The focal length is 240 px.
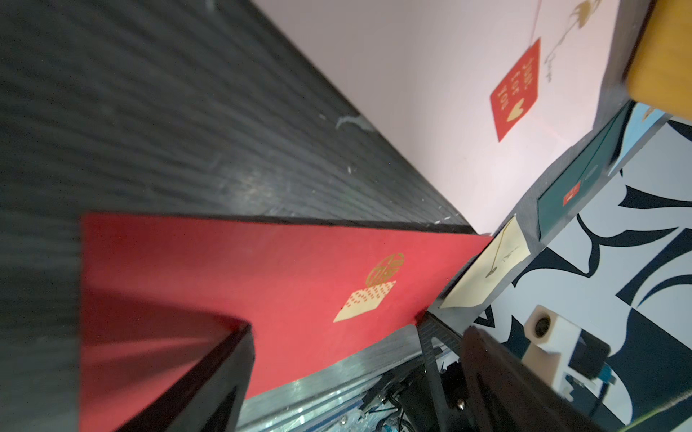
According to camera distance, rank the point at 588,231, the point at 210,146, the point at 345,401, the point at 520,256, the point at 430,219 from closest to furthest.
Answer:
the point at 210,146
the point at 430,219
the point at 345,401
the point at 520,256
the point at 588,231

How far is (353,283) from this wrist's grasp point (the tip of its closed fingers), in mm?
27

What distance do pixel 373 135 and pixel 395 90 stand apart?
13mm

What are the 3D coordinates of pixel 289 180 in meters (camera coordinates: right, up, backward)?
(-0.017, 0.007, -0.068)

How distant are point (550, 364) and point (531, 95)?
210mm

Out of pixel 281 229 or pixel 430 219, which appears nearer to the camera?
pixel 281 229

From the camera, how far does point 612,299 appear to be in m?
0.49

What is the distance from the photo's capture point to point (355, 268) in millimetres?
109

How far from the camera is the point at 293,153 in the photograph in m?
0.07

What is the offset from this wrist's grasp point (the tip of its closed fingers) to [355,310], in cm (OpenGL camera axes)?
(0.2, -0.2, -3.9)

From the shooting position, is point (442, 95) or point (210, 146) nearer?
point (210, 146)

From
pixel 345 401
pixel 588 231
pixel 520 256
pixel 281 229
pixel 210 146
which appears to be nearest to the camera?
pixel 210 146

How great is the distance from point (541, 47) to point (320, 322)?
0.14 meters

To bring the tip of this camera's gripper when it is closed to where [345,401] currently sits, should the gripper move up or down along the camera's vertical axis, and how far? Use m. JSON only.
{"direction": "down", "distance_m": 0.133}

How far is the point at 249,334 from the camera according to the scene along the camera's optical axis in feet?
0.31

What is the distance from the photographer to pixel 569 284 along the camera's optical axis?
20.64 inches

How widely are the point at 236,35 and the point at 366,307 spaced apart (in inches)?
5.15

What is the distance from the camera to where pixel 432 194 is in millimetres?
114

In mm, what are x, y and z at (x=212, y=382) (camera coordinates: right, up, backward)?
(-40, -48, -71)

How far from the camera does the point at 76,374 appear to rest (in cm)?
6.7

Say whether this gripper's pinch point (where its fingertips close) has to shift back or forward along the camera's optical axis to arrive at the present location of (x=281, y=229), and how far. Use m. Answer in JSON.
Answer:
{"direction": "back", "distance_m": 0.021}

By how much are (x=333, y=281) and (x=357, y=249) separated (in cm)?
1.7

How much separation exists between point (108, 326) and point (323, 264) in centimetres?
6.2

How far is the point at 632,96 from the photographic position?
6.91 inches

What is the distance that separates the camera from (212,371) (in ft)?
0.23

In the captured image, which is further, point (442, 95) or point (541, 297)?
point (541, 297)

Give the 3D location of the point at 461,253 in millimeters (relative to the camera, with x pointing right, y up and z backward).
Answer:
(82, -31, -179)
